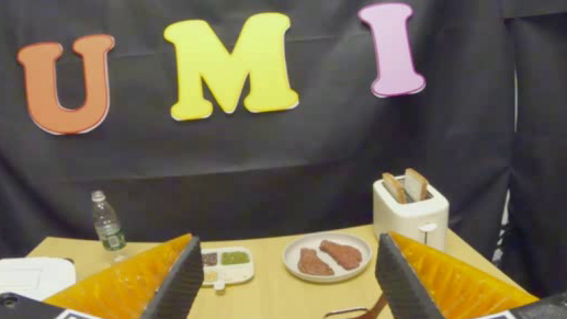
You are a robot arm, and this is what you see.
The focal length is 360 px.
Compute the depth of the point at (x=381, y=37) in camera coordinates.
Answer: 96 cm
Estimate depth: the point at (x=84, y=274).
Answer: 76 cm
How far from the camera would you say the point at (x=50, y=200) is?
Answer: 91 cm
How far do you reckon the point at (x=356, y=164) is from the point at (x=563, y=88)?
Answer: 72 cm
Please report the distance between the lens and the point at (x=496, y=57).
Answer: 99 cm
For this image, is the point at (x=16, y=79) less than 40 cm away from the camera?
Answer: No
